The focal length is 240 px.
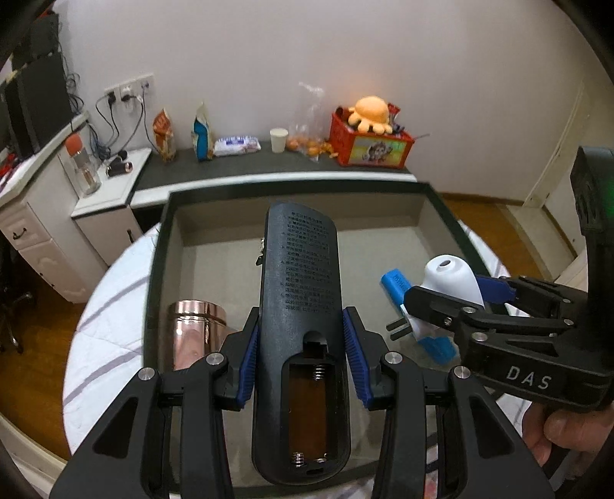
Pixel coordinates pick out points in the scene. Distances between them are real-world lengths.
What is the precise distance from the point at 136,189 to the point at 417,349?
971 mm

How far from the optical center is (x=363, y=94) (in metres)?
0.875

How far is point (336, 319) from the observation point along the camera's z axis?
108mm

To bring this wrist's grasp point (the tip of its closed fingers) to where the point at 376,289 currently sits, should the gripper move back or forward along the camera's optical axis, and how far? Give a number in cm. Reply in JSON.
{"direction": "forward", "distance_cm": 8.4}

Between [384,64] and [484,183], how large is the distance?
4.804 ft

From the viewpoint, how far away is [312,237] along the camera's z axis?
0.128 meters

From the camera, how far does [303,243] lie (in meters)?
0.122

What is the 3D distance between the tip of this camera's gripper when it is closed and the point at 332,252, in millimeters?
39

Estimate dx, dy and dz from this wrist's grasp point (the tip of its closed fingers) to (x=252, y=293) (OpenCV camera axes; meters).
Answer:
(-0.041, 0.001, 0.069)

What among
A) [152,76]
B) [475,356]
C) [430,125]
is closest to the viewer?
[475,356]

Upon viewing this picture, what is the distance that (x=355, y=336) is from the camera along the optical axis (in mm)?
93

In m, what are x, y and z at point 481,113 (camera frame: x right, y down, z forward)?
(1.163, -0.896, 0.984)

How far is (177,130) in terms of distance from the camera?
2.728ft

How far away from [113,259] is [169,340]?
3.458 feet

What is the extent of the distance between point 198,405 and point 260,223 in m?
0.194

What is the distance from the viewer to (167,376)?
6.9cm

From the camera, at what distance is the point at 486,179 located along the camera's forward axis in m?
1.486

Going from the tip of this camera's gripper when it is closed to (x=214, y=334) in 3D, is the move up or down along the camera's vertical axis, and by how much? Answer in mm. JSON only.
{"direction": "down", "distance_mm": 19}

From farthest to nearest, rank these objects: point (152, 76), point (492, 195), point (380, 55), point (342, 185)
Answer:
point (492, 195) → point (380, 55) → point (152, 76) → point (342, 185)

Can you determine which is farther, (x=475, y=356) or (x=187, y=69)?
(x=187, y=69)

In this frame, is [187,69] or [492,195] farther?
[492,195]

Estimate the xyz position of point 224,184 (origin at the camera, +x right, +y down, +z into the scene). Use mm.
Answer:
(-69, -61, 200)

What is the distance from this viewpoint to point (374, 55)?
2.374 ft

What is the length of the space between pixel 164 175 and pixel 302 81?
677 millimetres

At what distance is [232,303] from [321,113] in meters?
0.958

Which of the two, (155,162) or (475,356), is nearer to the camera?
(475,356)

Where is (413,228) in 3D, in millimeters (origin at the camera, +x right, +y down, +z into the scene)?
(141, -29, 270)
